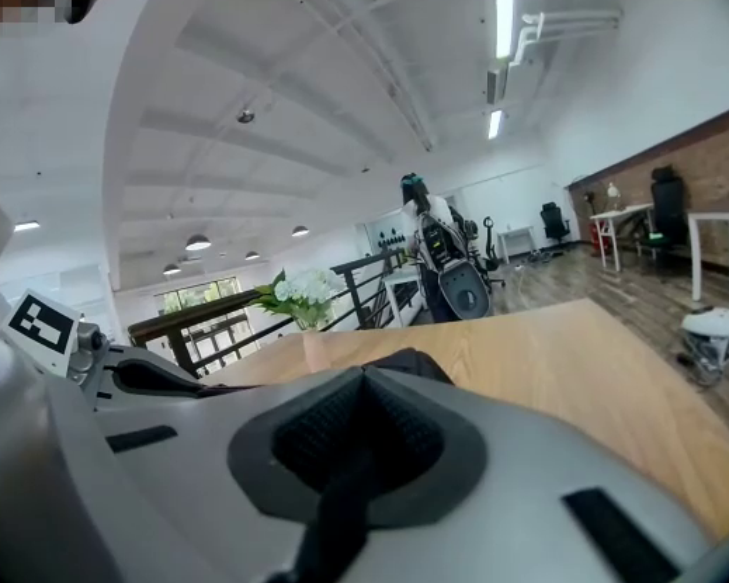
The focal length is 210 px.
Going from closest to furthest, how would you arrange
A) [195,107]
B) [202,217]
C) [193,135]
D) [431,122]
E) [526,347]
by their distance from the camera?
[526,347] < [195,107] < [193,135] < [431,122] < [202,217]

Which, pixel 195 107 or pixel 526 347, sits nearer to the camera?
pixel 526 347

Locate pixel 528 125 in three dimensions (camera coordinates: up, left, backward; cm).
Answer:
(379.8, -395.3, -333.7)

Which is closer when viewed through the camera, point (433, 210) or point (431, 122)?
point (433, 210)

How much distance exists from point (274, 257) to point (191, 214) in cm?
271.5

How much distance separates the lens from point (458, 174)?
15.573ft

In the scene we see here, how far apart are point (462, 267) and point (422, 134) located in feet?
13.62

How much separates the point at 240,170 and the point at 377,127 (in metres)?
3.15

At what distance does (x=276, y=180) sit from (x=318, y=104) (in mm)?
2636

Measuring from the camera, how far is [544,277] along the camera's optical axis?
268.1 cm

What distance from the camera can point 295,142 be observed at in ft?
11.87

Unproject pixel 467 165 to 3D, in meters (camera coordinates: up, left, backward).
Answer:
(3.194, -2.668, -4.549)

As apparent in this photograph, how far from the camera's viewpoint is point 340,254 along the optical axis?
6.32m

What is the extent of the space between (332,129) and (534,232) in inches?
200.05

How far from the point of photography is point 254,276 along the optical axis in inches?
241.34

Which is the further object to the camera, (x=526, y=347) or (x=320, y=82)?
(x=320, y=82)

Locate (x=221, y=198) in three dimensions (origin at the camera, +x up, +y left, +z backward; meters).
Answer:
(2.187, 3.526, -4.279)

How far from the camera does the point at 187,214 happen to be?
4.14 metres

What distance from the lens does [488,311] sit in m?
1.45

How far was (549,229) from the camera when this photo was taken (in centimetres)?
373.6

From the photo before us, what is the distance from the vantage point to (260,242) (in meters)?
6.31

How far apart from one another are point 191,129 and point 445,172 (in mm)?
5672

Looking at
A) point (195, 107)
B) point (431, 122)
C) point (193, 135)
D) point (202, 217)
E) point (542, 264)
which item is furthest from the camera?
point (202, 217)
